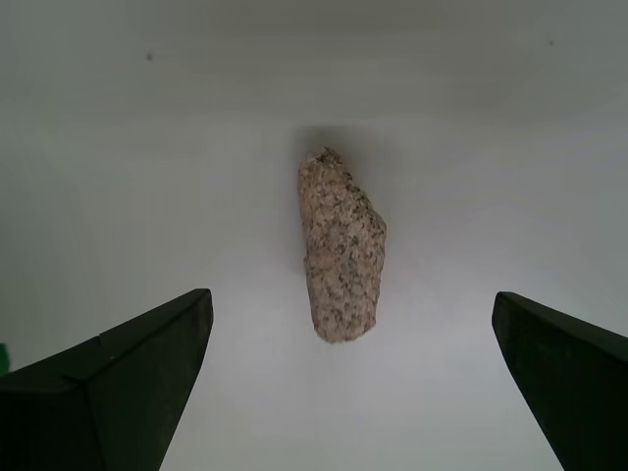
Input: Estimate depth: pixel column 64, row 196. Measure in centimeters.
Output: 16.4cm
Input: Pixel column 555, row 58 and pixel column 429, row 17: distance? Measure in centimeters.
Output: 5.0cm
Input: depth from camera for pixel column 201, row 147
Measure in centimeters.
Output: 15.7cm
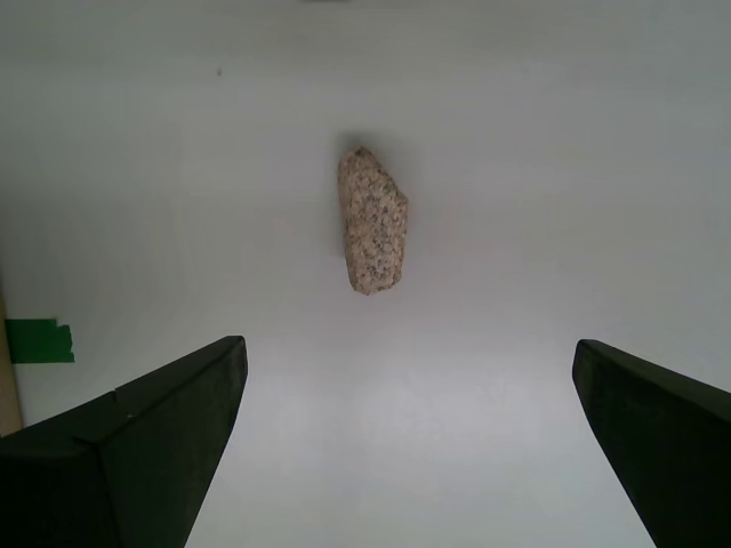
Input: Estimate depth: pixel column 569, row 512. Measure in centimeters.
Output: 29.1cm
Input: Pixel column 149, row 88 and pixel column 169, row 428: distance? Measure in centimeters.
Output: 19.8cm
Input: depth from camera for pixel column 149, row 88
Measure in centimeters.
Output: 21.5cm
